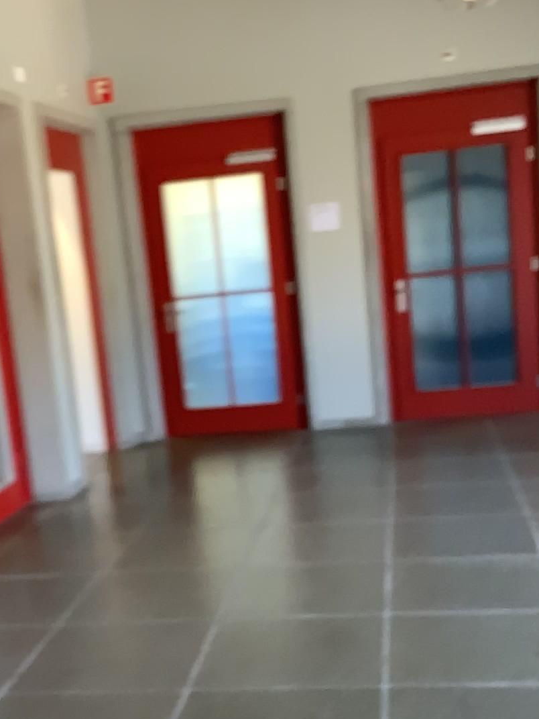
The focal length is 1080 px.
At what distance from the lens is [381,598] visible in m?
4.41

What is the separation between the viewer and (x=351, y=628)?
412 centimetres

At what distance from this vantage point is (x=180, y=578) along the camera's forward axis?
4.92 metres

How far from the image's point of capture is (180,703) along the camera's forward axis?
356 cm
